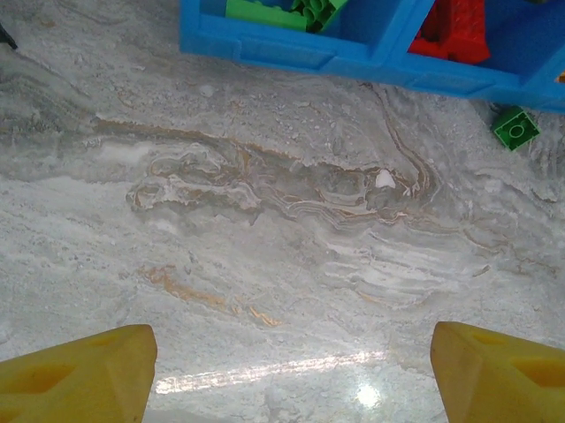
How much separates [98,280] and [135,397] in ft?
0.673

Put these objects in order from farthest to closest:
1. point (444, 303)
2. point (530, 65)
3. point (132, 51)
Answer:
point (444, 303) → point (530, 65) → point (132, 51)

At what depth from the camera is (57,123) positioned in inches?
10.07

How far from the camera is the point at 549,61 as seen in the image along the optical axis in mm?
282

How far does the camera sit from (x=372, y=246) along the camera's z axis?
12.78 inches

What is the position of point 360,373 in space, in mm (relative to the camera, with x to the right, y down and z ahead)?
(72, 150, 318)

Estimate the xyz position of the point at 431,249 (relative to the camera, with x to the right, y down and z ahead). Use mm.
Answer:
(148, 38, 343)

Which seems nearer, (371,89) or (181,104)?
(181,104)

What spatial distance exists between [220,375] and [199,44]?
25.6 centimetres

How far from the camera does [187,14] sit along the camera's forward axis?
219 mm

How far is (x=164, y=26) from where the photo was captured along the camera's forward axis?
0.911 feet

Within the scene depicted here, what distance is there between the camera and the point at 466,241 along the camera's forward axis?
1.163ft

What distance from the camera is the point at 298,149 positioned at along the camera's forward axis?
30.7 cm

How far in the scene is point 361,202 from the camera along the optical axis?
32.2cm

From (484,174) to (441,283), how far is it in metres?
0.127

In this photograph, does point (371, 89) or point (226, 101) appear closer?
point (226, 101)

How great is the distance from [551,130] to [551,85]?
105 millimetres

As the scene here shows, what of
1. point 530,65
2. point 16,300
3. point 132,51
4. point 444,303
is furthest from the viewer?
point 444,303

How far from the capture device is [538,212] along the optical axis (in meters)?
0.383

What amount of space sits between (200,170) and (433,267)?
0.796 feet

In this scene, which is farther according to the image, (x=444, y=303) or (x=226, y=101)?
(x=444, y=303)

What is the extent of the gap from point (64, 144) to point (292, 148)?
17.6 cm

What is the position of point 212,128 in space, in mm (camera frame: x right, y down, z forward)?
(-57, -68, 287)
